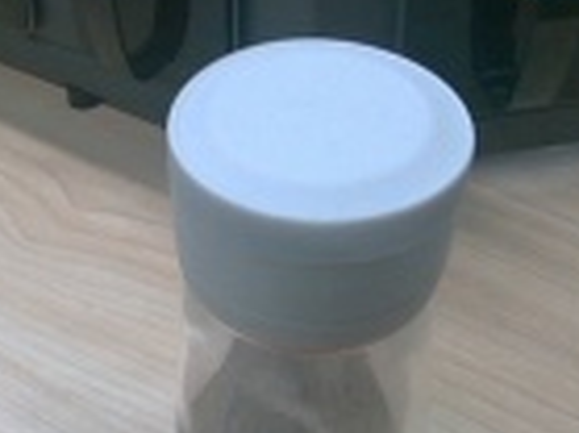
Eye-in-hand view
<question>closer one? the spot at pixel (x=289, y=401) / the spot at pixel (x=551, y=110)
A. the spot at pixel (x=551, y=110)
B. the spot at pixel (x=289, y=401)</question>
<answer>B.</answer>
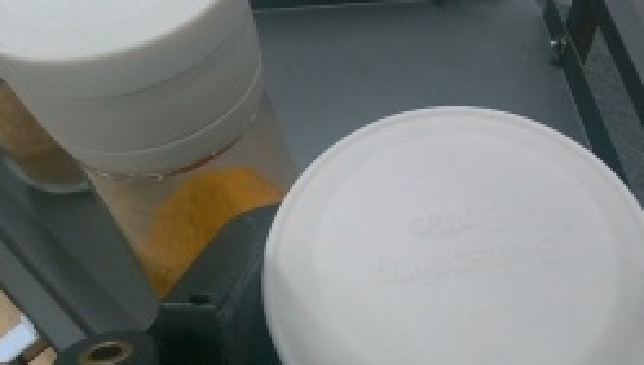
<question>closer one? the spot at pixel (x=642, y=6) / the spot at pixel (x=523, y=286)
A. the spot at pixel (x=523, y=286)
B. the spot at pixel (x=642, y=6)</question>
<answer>A.</answer>
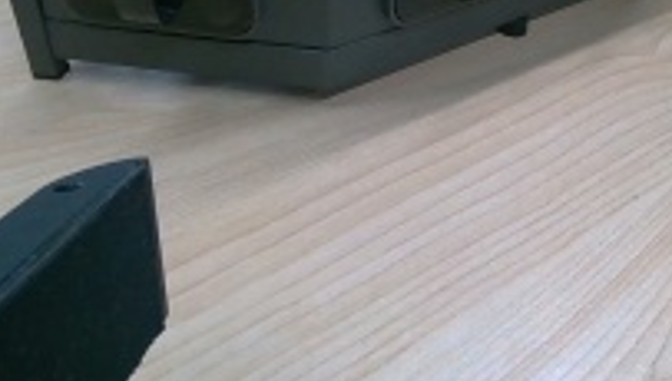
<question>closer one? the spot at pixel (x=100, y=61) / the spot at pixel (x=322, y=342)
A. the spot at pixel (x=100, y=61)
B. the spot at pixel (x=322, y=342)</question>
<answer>B.</answer>
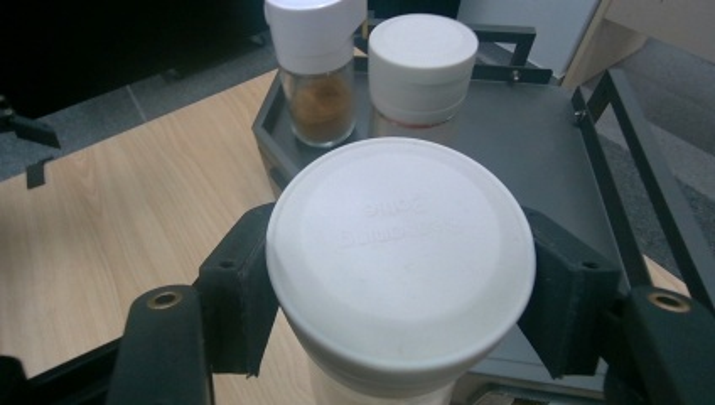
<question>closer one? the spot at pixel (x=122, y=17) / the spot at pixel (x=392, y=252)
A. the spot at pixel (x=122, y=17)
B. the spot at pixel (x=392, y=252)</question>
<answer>B.</answer>
